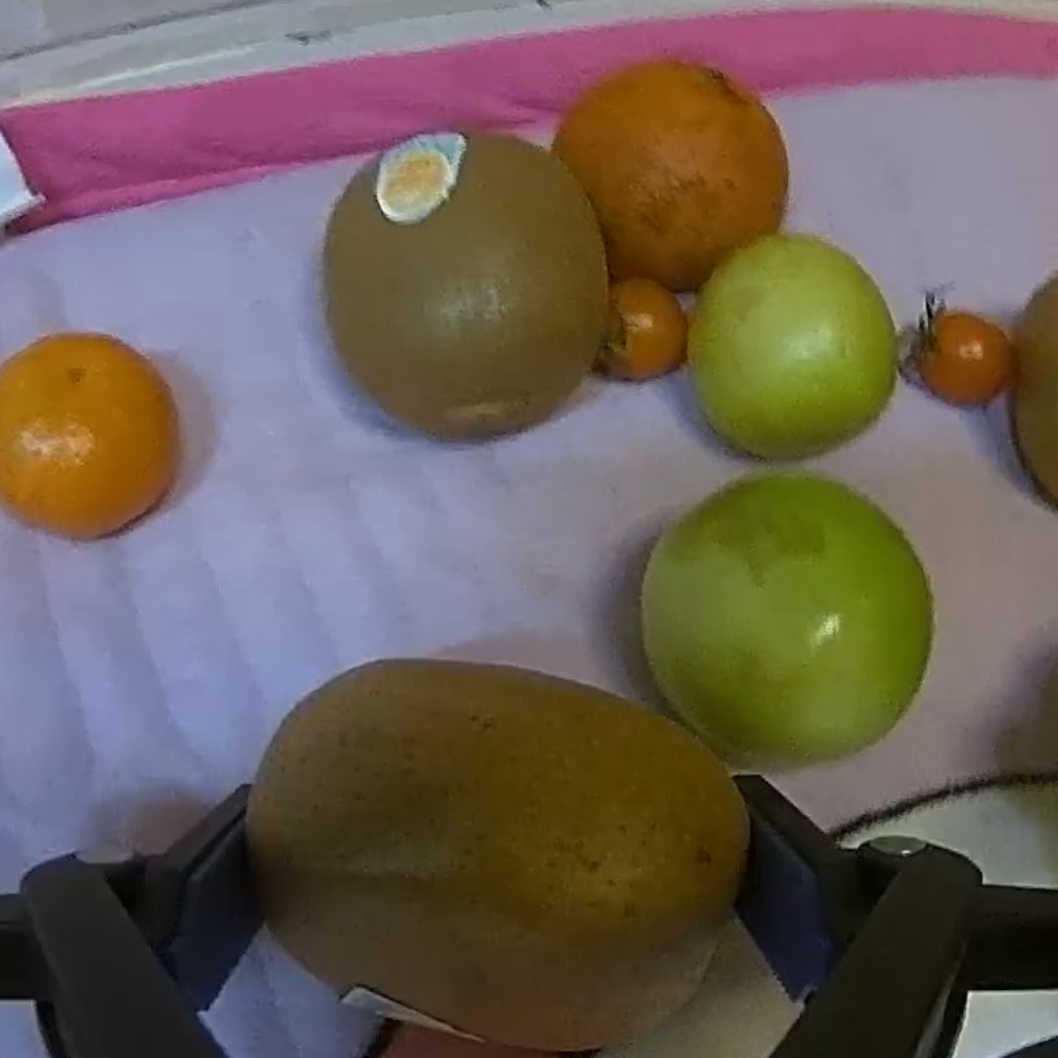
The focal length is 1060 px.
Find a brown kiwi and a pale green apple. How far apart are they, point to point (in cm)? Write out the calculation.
Brown kiwi: at (496, 848), depth ≈ 11.3 cm
Pale green apple: at (793, 346), depth ≈ 20.4 cm
Offset in the image plane ≈ 9.4 cm
Depth offset = 20.4 − 11.3 = 9.1 cm
Distance = √(offset in the image plane² + depth offset²) = √(9.4² + 9.1²) = 13.1 cm
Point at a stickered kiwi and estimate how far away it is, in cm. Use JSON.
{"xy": [468, 283], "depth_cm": 19.5}
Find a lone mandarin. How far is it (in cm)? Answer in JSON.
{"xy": [79, 434], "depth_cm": 18.0}
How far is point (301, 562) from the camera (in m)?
0.198
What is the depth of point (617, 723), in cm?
12.4
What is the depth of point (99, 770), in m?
0.167
